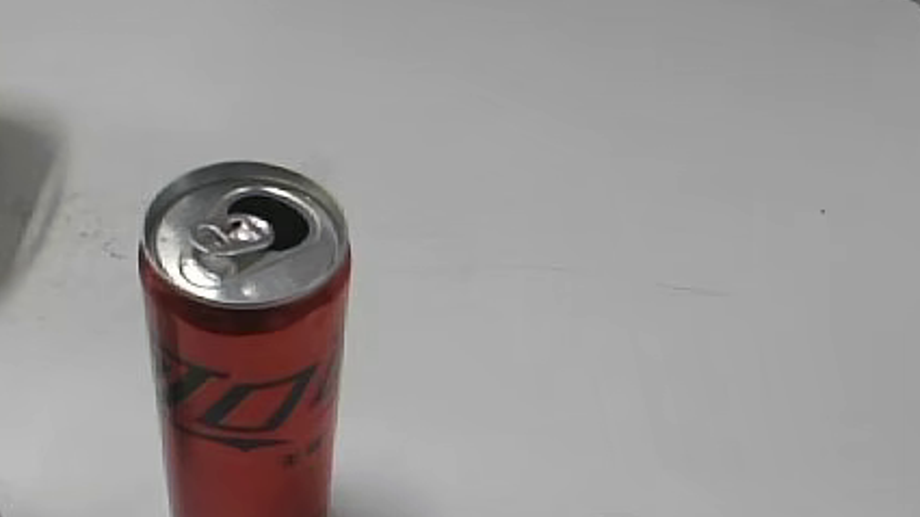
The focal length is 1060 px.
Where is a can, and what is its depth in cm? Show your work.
Pixel: (245, 375)
Endpoints: (154, 375), (338, 375)
Apparent size = 338 − 154 = 184 px
Actual size ≈ 4.8 cm
Depth = focal length × actual size / apparent size = 1060 × 4.8 / 184 = 27.7 cm
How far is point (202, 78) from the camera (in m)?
0.54
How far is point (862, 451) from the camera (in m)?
0.39
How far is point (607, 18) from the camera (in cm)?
59.1
